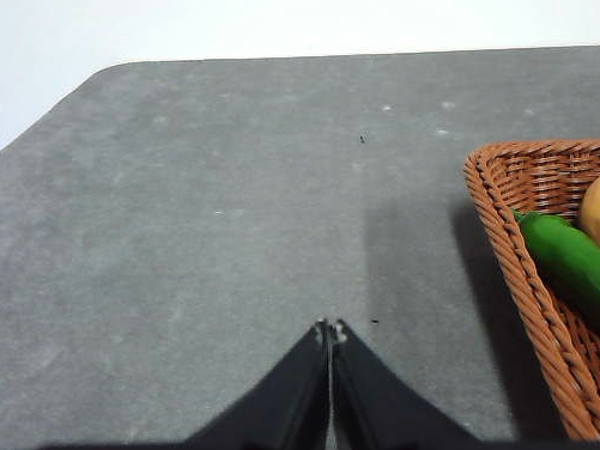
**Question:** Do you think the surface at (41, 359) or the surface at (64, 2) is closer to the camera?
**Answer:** The surface at (41, 359)

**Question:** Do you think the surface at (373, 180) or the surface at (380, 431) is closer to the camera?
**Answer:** The surface at (380, 431)

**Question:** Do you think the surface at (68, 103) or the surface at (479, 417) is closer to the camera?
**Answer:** The surface at (479, 417)

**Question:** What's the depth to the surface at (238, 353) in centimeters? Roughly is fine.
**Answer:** 29 centimetres

